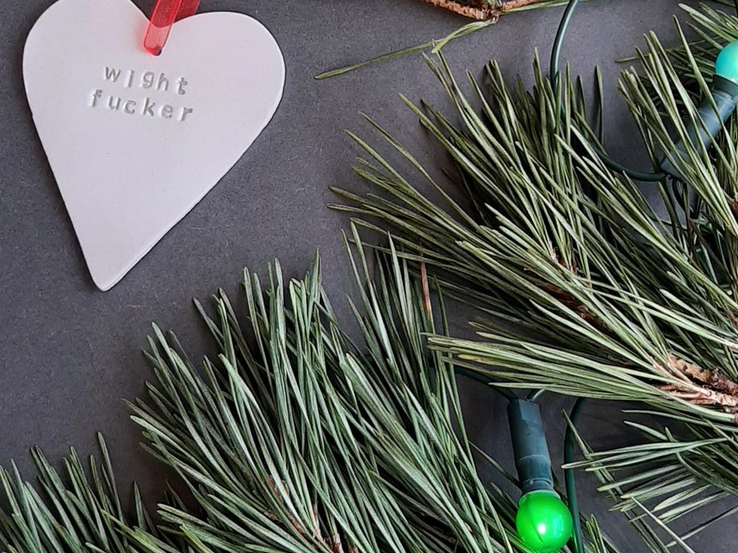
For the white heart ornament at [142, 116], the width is 7 centimeters.
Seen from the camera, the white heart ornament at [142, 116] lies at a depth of 46 centimeters.
